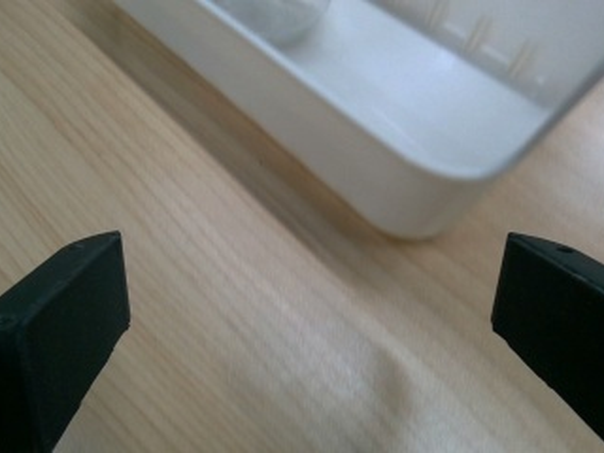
1. closer one? pixel (x=8, y=180) / pixel (x=416, y=65)
pixel (x=8, y=180)
2. Point to the white tub.
(x=401, y=178)
